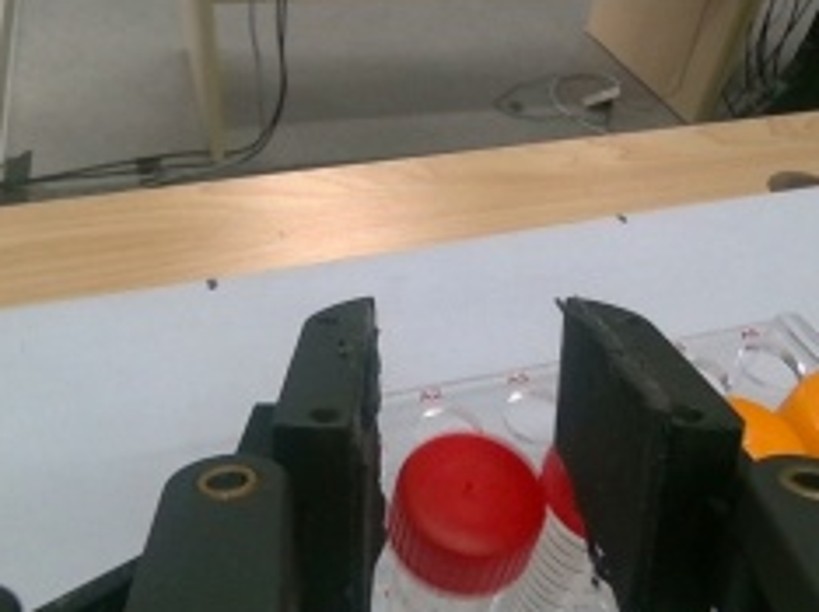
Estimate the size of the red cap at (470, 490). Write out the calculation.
True size ≈ 1.9 cm
Endpoints: (447, 587), (484, 438)
Size in the image = sqrt((484 - 447)^2 + (587 - 438)^2) = 154 px
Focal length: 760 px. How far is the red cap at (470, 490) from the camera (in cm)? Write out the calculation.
Depth = focal length * true size / size in the image = 760 * 1.9 / 154 = 9.4 cm
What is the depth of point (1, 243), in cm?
35.6
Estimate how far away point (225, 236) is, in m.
0.374
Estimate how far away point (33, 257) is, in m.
0.351
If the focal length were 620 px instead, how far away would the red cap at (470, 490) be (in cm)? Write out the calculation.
Depth = focal length * true size / size in the image = 620 * 1.9 / 154 = 7.6 cm
